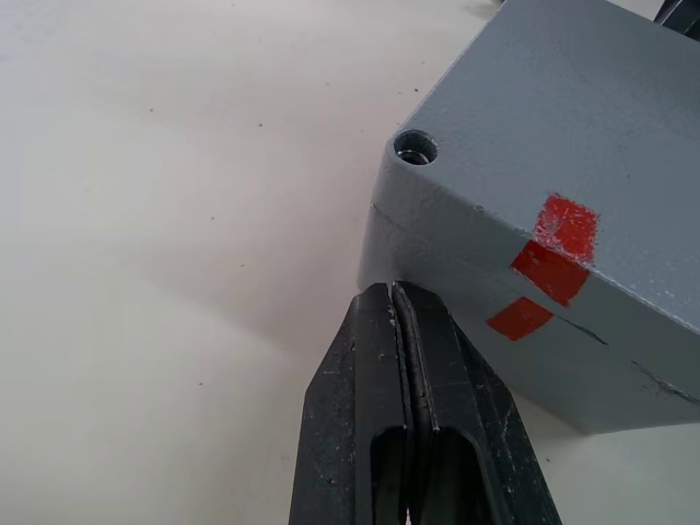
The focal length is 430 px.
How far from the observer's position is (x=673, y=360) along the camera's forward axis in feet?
0.21

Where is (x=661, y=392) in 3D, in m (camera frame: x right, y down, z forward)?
(0.053, 0.022, 0.073)

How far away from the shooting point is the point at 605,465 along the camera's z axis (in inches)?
3.99

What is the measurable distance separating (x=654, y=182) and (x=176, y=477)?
109mm

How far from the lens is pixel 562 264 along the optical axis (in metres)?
0.06

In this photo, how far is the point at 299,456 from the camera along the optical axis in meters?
0.06

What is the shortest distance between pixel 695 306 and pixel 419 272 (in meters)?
0.04

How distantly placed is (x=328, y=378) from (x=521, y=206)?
0.04 m

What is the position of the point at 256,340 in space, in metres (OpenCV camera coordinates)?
(-0.023, 0.019, 0.106)

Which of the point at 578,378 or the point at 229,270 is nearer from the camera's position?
the point at 578,378

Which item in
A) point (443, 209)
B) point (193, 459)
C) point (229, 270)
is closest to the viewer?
point (443, 209)

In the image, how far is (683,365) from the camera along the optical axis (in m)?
0.07

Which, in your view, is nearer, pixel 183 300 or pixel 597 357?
pixel 597 357

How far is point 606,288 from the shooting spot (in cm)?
6.2

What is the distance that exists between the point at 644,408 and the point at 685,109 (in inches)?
2.28

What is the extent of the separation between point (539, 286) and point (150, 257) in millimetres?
96

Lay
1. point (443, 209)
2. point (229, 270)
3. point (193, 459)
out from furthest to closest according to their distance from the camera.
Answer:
1. point (229, 270)
2. point (193, 459)
3. point (443, 209)

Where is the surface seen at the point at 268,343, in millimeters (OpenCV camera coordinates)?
(-20, 20, 106)

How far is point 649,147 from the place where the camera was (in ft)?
0.25

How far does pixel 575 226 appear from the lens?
0.212ft

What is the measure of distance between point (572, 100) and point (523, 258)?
1.42 inches

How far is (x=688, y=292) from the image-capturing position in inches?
2.43

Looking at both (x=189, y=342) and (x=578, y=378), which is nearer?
(x=578, y=378)
